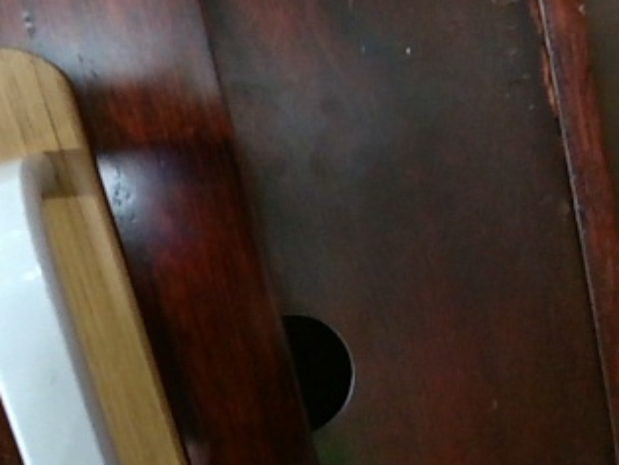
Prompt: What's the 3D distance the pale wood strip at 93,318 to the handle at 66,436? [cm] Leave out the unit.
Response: 2.4

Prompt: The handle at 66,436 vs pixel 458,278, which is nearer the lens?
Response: handle at 66,436

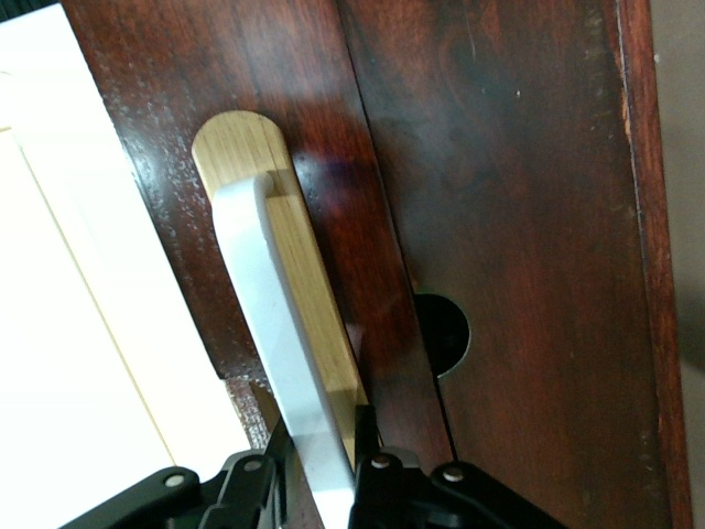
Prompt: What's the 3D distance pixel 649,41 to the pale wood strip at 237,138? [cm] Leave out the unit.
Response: 15.4

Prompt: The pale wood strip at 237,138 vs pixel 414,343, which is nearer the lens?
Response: pale wood strip at 237,138

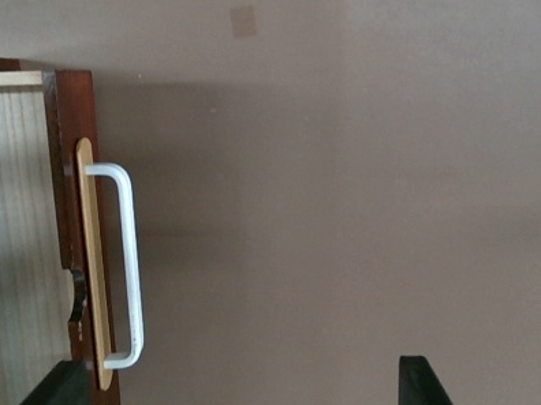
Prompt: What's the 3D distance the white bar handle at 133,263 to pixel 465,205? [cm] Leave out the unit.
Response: 34.8

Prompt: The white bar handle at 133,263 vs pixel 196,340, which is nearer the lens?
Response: white bar handle at 133,263

